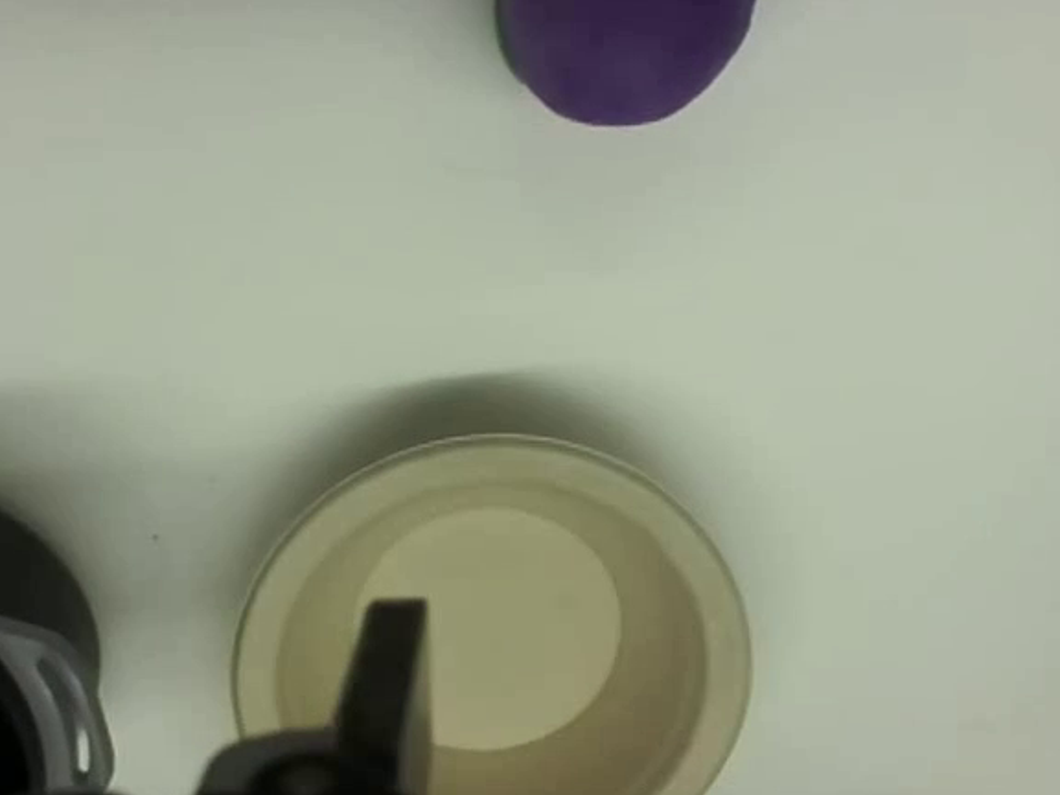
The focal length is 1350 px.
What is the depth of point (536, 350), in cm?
41.3
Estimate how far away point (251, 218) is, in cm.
39.2
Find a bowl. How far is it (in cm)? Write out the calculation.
Pixel: (560, 565)
Edges: (288, 531), (734, 738)
Size in the image = √((734 - 288)² + (738 - 531)²) = 492 px
Physical size ≈ 16.0 cm
Distance from the camera = focal length × physical size / size in the image = 1350 × 16.0 / 492 = 43.9 cm
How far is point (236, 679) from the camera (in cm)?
40.3
